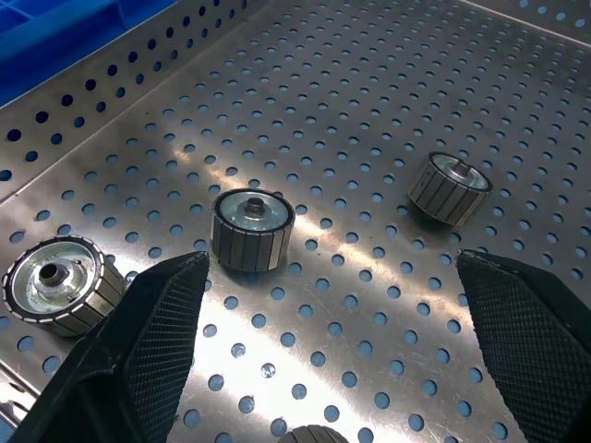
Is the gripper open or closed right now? Open.
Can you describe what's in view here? Several short, ridged metal cylinders sit on a shiny metal surface full of round holes. Two black gripper fingers with textured pads reach in from the lower left and right. Part of something bright blue shows in the top left corner.
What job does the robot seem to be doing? Picking up small metal cylinders.
Can you measure the spot at [156, 424] to the roller at [252, 231] in centimetres? Digits only. 9.9
